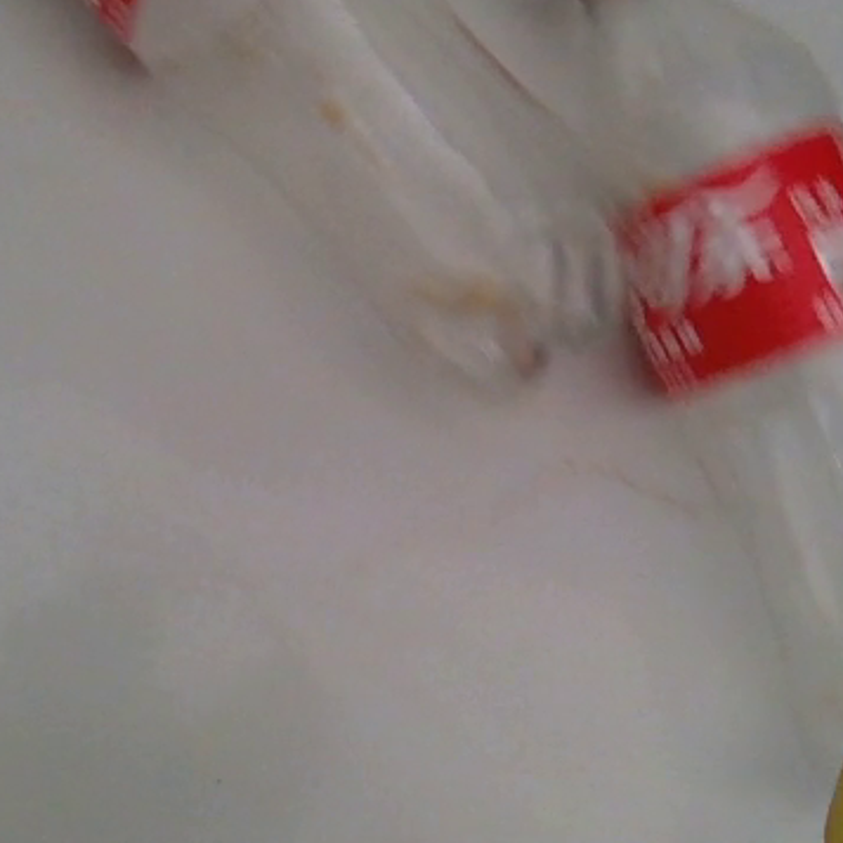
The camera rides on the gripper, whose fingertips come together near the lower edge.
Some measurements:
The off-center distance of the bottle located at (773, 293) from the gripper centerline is 9cm to the right.
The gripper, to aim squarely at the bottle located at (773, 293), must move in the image up.
